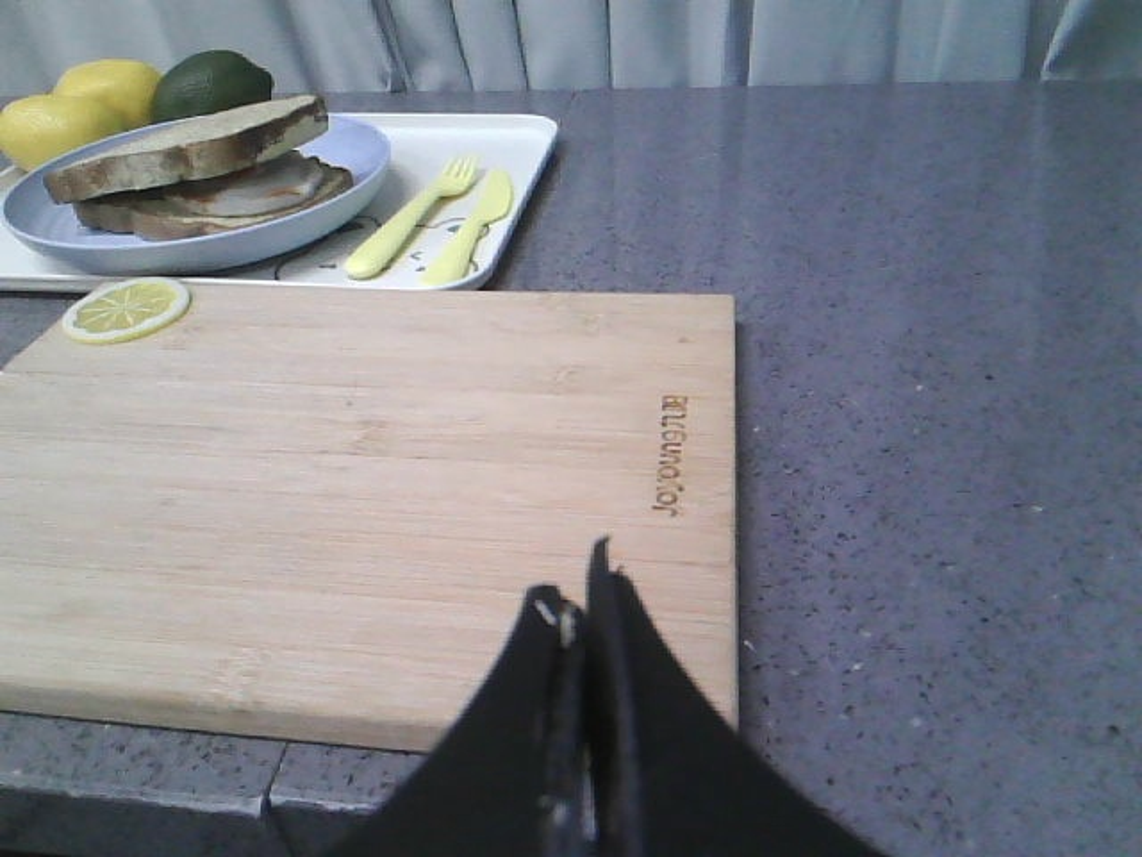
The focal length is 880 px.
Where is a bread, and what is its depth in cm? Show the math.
Position in the image: (227, 141)
Edge pixels: (45, 183), (327, 119)
Apparent size = √((327 - 45)² + (183 - 119)²) = 289 px
True size ≈ 16.5 cm
Distance from the camera = focal length × true size / apparent size = 880 × 16.5 / 289 = 50.2 cm
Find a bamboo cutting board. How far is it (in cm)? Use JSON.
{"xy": [288, 507], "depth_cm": 31.6}
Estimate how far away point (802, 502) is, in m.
0.326
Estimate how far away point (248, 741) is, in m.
0.259
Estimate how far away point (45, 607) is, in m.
0.285
